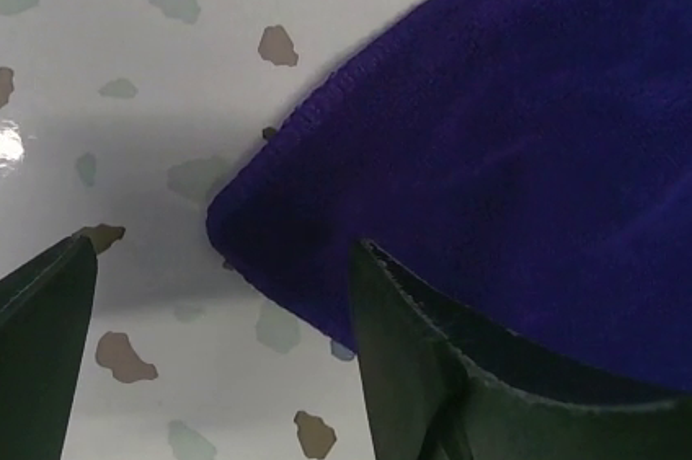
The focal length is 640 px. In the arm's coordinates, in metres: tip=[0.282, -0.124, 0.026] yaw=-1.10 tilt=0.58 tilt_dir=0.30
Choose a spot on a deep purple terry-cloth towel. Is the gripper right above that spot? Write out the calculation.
Deep purple terry-cloth towel: at (545, 141)
Spot straight below the gripper: (214, 227)
Gap right in the image ≈ 0.086 m
Gap up in the image ≈ 0.022 m
Image right, in the arm's axes = (cos(yaw), sin(yaw)) = (cos(-1.10), sin(-1.10)) = (0.454, -0.891)
Image up, in the arm's axes = (-sin(yaw), cos(yaw)) = (0.891, 0.454)
Move = gap right · image right + gap up · image up = 0.086 · (0.454, -0.891) + 0.022 · (0.891, 0.454) = (0.059, -0.067) m
Goal = tip + move = (0.282, -0.124) + (0.059, -0.067) = (0.341, -0.191) m
Length of the move = √(0.059² + (-0.067)²) = 0.089 m
Lined up (within 0.02 m)? 0.089 ≥ 0.02, so no
